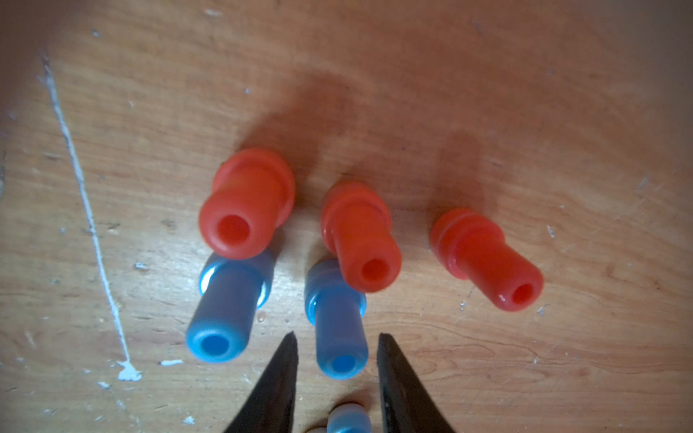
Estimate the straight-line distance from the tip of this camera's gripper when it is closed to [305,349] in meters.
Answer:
0.041

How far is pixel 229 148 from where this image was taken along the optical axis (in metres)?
0.087

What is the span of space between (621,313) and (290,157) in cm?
21.6

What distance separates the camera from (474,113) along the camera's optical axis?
0.094 meters

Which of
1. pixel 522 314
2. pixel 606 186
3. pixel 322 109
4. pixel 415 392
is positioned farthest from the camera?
pixel 522 314

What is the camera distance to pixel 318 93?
0.278 ft

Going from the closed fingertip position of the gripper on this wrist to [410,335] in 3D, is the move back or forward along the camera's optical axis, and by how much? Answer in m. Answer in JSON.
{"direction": "forward", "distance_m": 0.038}

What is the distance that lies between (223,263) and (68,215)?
6.1cm

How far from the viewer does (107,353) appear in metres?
0.113

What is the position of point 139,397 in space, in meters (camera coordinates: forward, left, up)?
(0.125, 0.103, -0.090)

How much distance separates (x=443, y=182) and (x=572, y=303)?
0.117 meters

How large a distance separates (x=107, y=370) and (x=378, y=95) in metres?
0.170

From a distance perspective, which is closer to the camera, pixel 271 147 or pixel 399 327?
pixel 271 147

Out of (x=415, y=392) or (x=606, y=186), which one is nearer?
(x=415, y=392)

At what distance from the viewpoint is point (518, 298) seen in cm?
8.0

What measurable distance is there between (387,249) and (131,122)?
92 millimetres

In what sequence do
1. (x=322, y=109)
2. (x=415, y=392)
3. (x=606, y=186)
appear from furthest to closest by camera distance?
(x=606, y=186) → (x=322, y=109) → (x=415, y=392)

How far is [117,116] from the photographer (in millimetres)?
80

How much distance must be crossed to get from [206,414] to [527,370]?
0.199 m

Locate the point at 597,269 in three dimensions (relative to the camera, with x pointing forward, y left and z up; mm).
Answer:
(134, -143, -30)

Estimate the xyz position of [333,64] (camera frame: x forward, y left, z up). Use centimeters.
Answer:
(8.2, 0.2, 4.6)

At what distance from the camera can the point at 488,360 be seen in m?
0.150

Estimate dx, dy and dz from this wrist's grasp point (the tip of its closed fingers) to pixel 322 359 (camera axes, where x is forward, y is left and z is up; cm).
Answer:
(-1.8, 0.6, 0.7)

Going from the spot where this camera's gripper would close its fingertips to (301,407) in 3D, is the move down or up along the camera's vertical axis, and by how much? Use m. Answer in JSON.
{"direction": "down", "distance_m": 0.058}

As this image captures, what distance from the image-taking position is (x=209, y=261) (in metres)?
0.089

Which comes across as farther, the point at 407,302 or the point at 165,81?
the point at 407,302

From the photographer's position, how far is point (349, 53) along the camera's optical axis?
82 millimetres
